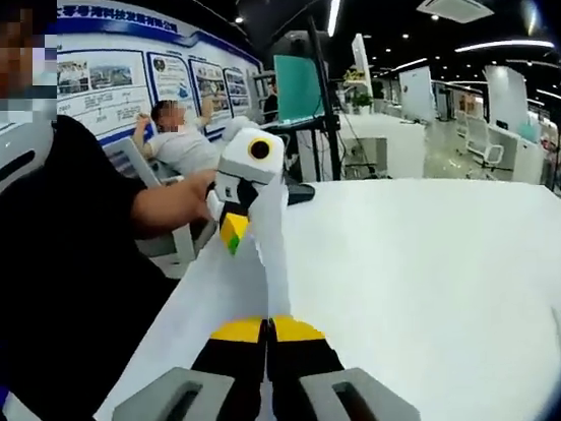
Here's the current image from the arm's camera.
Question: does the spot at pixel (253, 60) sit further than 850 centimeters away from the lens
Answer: no

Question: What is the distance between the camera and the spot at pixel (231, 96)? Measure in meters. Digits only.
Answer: 3.185

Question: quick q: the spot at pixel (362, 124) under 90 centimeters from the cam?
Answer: no

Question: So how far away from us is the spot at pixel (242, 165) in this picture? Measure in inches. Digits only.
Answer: 9.7

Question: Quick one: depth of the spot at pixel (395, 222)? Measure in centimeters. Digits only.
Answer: 33.0

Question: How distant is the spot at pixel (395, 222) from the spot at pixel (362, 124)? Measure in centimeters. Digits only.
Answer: 161.0

